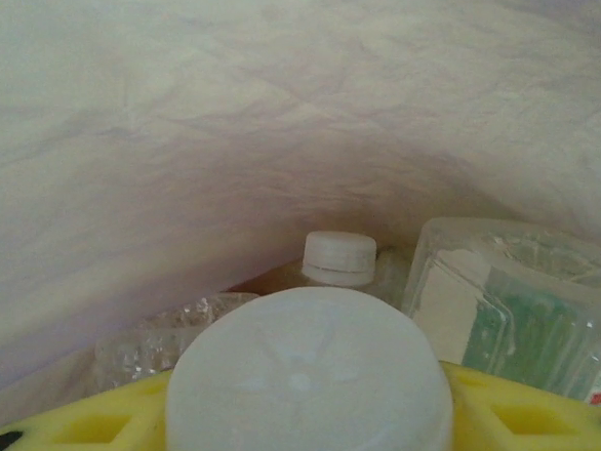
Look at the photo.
1. Point to a white plastic bottle.
(309, 380)
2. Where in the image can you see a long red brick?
Not in view
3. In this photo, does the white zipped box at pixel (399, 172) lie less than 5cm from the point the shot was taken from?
Not in frame
